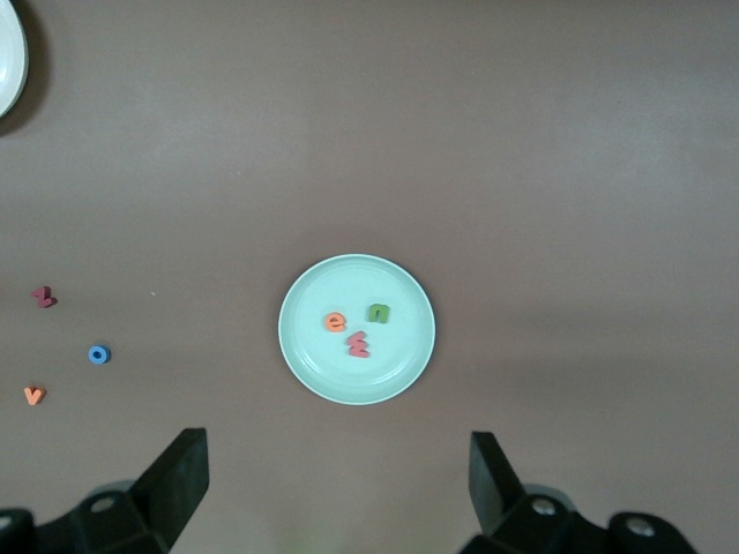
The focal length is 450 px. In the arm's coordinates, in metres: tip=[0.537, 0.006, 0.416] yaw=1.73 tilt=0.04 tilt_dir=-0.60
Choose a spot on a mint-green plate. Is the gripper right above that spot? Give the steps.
Mint-green plate: pixel (348, 283)
Where the gripper would land: (370, 278)
Error right in the picture ≈ -0.028 m
Error up in the picture ≈ -0.007 m
Picture right, in the arm's axes = (cos(yaw), sin(yaw)) = (cos(1.73), sin(1.73)) = (-0.159, 0.987)
Picture up, in the arm's axes = (-sin(yaw), cos(yaw)) = (-0.987, -0.159)
Move = error right × picture right + error up × picture up = -0.028 × (-0.159, 0.987) + (-0.007) × (-0.987, -0.159) = (0.011, -0.027) m
Goal = tip + move = (0.537, 0.006) + (0.011, -0.027) = (0.548, -0.021) m
Length of the move = √(0.011² + (-0.027)²) = 0.029 m
Lined up (within 0.02 m)? 0.029 ≥ 0.02, so no
